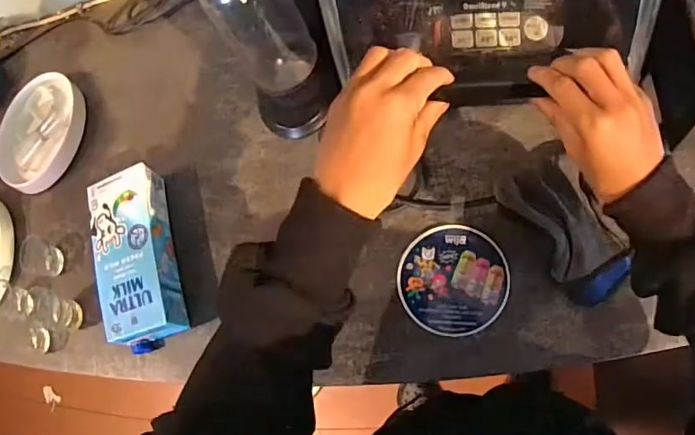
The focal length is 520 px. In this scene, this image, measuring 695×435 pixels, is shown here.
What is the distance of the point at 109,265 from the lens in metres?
0.571

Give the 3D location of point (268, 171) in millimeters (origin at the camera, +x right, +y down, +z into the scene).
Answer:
(-97, -54, 628)

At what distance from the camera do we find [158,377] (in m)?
0.608

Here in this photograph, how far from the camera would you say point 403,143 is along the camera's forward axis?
337mm

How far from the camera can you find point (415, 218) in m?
0.571

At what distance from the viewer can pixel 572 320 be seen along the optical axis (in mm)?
497

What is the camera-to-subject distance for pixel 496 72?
0.383m

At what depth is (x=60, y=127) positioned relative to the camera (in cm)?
69.4

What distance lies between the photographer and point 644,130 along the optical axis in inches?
12.12

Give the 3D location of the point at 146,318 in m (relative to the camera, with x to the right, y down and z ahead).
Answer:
(-0.231, 0.113, 0.549)

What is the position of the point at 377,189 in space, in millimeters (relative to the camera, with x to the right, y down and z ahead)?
(20, -18, 345)

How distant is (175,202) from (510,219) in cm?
41.2

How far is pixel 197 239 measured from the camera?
0.627m
